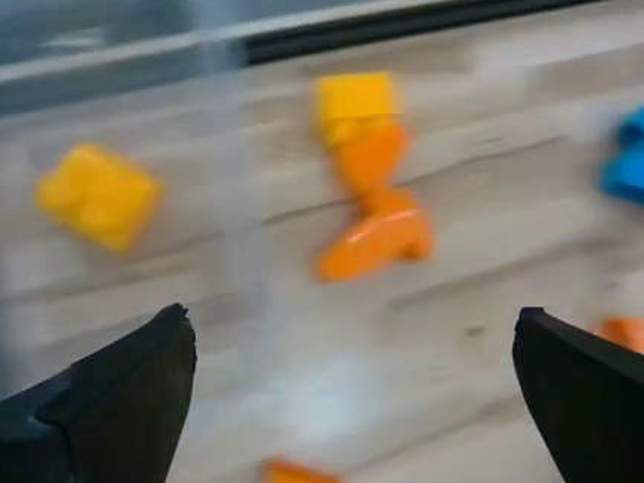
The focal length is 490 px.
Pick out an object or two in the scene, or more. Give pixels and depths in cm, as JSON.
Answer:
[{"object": "yellow block", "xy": [99, 195], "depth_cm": 33.9}]

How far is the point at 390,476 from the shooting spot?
15.41 inches

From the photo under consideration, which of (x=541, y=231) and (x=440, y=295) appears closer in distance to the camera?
(x=440, y=295)

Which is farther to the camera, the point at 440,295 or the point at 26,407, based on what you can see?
the point at 440,295

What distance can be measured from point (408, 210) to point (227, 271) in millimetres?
156

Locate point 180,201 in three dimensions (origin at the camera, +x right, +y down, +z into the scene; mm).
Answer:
(-117, -33, 396)

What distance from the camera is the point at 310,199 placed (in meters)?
0.416

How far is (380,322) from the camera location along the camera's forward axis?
0.410 m

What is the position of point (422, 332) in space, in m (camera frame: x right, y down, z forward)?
(0.085, 0.078, 0.415)

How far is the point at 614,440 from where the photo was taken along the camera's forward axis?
7.5cm

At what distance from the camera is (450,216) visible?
1.434 feet

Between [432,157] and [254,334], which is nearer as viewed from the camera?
[254,334]

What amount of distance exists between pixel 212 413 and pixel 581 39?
50.1cm

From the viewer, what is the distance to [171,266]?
0.387m

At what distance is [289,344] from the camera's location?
15.51 inches

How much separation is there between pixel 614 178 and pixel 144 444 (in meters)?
0.486

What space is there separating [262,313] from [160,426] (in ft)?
1.021

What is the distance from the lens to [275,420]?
1.255ft
